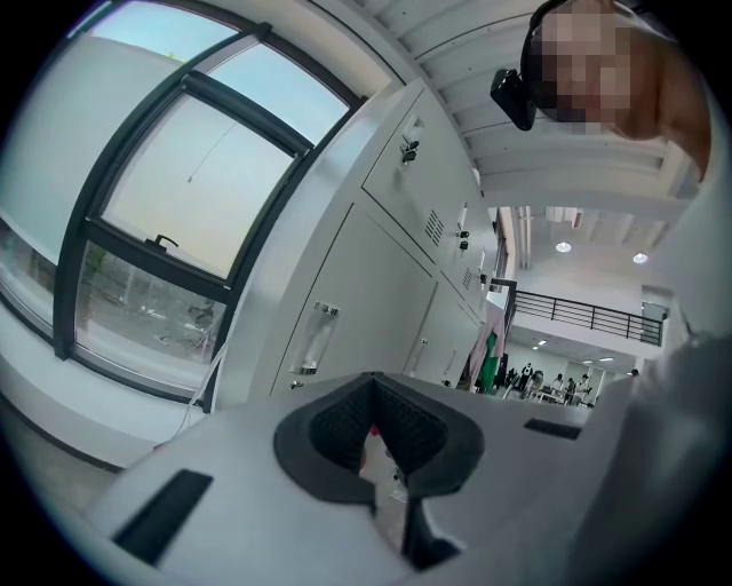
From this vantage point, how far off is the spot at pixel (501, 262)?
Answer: Close to 5.000 metres.
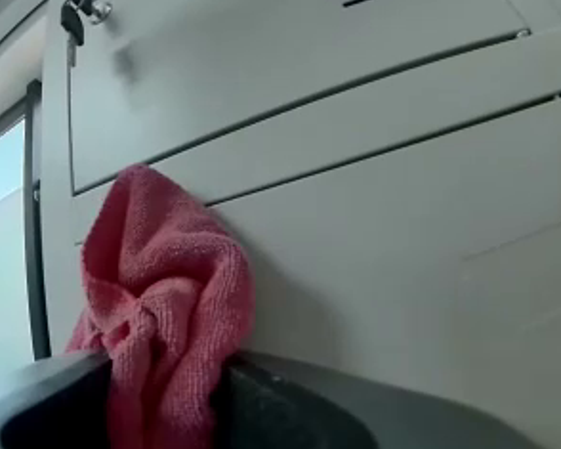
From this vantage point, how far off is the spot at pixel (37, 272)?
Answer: Close to 0.912 metres.
